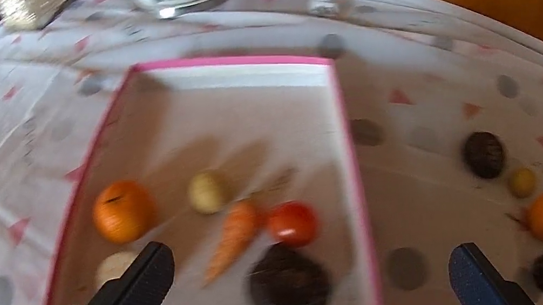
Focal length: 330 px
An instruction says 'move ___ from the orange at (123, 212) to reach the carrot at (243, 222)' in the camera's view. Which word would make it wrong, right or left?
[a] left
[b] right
[a] left
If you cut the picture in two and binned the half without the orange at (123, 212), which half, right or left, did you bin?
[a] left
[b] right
[b] right
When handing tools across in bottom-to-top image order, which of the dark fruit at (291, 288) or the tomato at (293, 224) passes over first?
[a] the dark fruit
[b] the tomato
[a] the dark fruit
